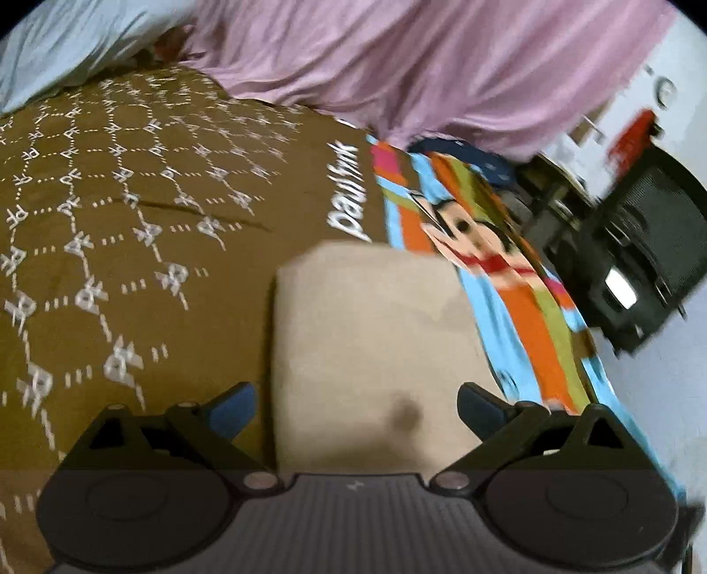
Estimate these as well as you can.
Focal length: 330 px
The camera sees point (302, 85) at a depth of 78 cm.
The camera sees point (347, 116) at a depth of 102 cm.
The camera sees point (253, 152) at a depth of 51 cm.
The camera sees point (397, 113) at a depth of 110 cm.
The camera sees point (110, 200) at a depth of 27 cm.
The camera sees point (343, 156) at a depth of 69 cm.
